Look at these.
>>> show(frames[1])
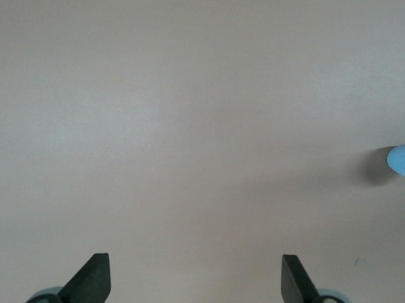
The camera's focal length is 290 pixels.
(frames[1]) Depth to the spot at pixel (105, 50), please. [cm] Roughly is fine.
60 cm
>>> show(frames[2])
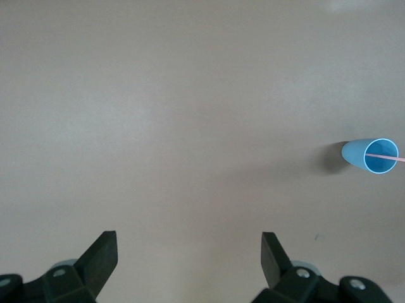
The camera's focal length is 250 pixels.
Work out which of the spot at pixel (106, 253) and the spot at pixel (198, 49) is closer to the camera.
the spot at pixel (106, 253)
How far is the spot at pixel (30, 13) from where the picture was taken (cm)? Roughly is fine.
56 cm
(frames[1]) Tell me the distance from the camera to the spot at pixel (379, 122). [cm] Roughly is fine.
60 cm
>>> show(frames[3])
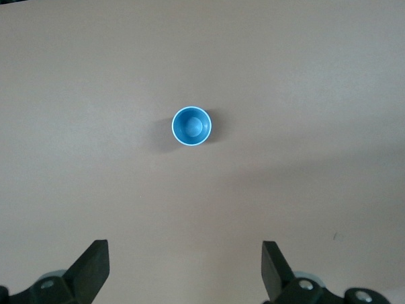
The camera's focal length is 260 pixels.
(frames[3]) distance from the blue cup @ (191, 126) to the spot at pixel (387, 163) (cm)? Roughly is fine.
49 cm
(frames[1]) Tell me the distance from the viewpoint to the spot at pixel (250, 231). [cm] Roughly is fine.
62 cm
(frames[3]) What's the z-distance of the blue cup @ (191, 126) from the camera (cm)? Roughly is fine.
59 cm
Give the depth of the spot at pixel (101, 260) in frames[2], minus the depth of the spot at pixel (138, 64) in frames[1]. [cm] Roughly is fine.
-48 cm
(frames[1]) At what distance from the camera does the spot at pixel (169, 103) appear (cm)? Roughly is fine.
61 cm
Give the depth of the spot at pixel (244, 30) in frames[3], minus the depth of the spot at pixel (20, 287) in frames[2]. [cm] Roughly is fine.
51 cm
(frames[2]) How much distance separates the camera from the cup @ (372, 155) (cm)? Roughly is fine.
58 cm
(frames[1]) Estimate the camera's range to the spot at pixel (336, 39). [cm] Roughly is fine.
59 cm
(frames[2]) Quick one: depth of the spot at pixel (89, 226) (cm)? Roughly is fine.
63 cm
